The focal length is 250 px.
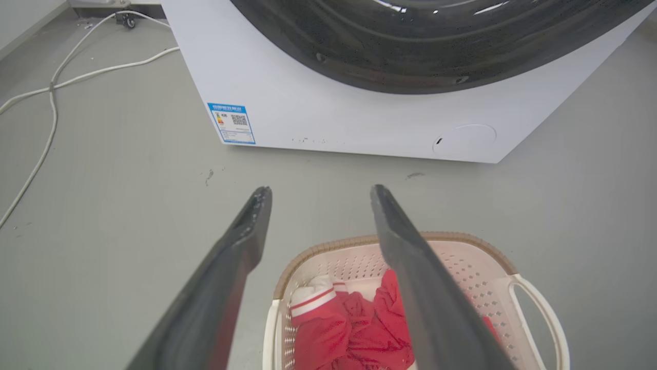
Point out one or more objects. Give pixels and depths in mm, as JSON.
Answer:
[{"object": "basket", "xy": [329, 245], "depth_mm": 313}]

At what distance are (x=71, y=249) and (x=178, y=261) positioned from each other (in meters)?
0.22

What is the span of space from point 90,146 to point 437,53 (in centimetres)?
77.5

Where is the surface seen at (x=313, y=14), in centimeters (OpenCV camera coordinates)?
(-1.6, -19.1, 29.3)

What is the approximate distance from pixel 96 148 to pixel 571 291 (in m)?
1.06

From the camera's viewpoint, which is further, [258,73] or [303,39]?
[258,73]

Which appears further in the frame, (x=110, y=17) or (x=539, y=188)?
(x=110, y=17)

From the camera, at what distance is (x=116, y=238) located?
18.69 inches

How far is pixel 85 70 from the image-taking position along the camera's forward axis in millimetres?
759

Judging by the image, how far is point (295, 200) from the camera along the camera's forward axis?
529mm

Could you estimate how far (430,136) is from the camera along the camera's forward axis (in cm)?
49.7

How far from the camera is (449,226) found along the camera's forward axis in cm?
50.9

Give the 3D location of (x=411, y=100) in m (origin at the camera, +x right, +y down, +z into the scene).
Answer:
(0.141, -0.128, 0.422)

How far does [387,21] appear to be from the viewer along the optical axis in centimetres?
30.0

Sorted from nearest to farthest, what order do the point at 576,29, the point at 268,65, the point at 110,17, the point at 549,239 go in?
the point at 576,29 → the point at 268,65 → the point at 549,239 → the point at 110,17

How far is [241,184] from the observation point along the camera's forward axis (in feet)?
1.79

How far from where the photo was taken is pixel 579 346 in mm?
388

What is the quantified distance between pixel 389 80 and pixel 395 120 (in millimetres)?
136
